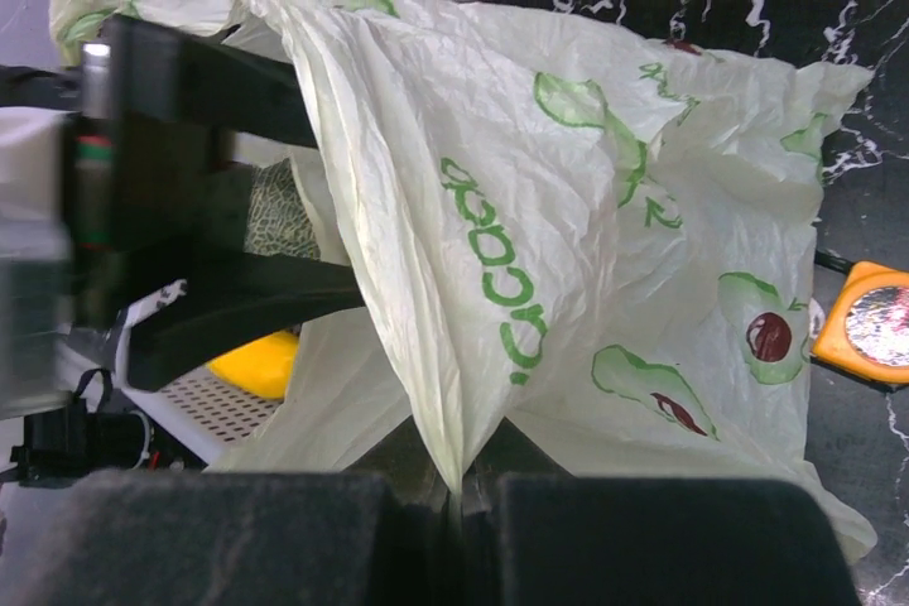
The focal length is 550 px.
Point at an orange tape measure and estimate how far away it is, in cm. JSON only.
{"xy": [894, 337], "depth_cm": 27.1}
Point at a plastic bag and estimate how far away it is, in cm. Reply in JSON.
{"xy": [577, 230], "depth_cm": 12.4}
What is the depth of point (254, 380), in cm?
44.6
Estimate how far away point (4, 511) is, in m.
0.734
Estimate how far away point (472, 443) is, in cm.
9.1
